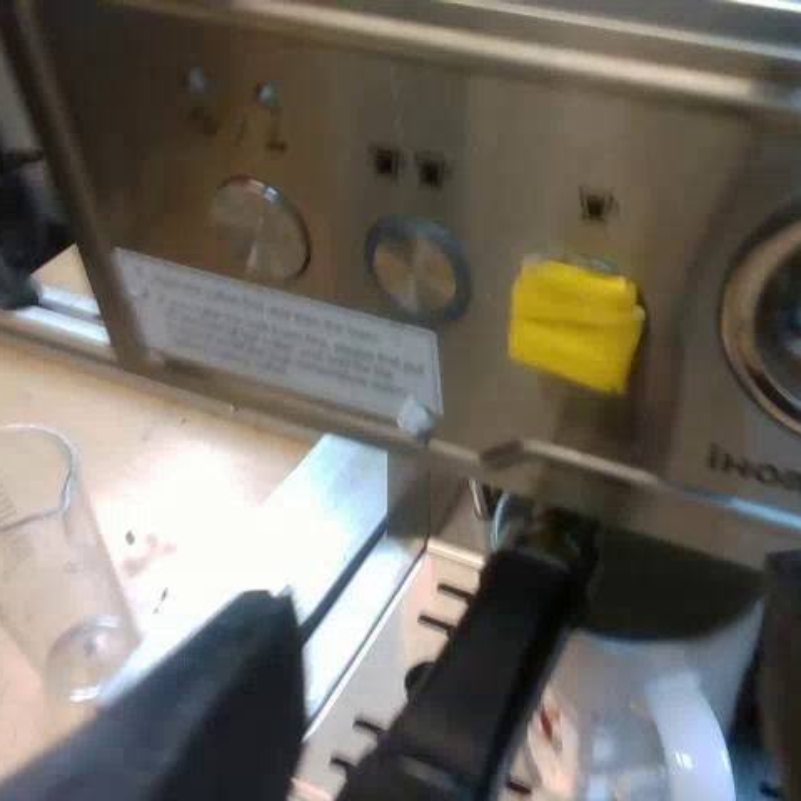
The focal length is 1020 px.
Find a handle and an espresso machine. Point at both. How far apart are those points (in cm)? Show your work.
Handle: pixel (448, 746), depth ≈ 19.1 cm
Espresso machine: pixel (317, 192), depth ≈ 17.3 cm
Difference across the image ≈ 10.1 cm
Depth difference = 19.1 − 17.3 = 1.8 cm
Straight-line distance = √(difference across the image² + depth difference²) = √(10.1² + 1.8²) = 10.3 cm
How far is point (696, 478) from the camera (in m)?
0.185
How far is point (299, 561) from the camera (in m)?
0.413
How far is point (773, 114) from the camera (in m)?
0.135
